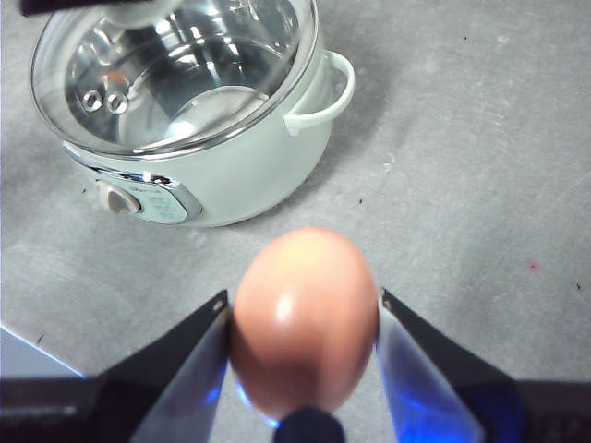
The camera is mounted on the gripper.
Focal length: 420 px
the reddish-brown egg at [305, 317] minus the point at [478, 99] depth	-33.4 cm.
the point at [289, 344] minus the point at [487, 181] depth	-29.4 cm.
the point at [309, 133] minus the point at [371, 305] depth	22.9 cm.
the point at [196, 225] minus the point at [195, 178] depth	6.3 cm.
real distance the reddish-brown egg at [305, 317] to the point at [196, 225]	29.1 cm.
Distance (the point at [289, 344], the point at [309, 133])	26.5 cm.
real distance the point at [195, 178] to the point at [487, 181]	26.9 cm.
